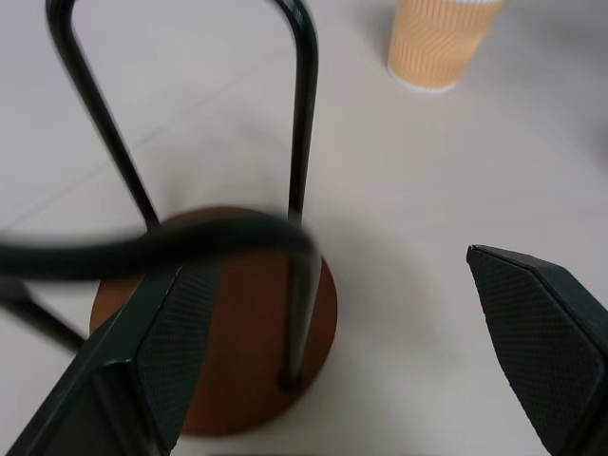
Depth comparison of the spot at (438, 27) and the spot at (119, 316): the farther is the spot at (438, 27).
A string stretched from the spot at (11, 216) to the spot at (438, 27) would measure 28 cm.
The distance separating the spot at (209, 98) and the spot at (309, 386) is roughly 22 cm.
